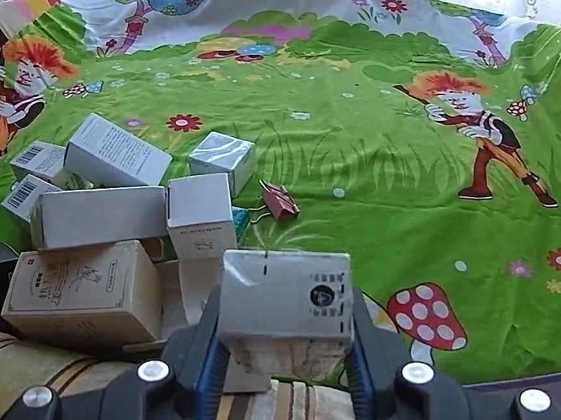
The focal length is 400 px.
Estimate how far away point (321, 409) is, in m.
0.19
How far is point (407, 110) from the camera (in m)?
0.45
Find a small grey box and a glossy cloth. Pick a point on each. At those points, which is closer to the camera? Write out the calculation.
Small grey box: pixel (285, 302), depth ~ 9.3 cm
Glossy cloth: pixel (347, 152), depth ~ 38.5 cm
Depths: 9.3 < 38.5
Closer: small grey box
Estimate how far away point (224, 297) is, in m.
0.10
